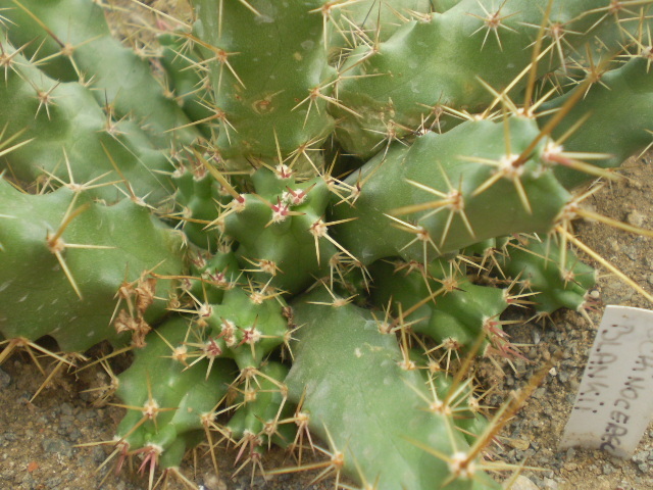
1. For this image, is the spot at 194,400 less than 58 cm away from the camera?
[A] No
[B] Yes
B
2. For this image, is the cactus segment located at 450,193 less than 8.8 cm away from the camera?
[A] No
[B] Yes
A
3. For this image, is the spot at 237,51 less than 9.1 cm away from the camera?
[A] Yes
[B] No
B
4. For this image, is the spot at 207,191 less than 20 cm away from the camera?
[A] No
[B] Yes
A
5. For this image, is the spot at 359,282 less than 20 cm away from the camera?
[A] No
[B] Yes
A
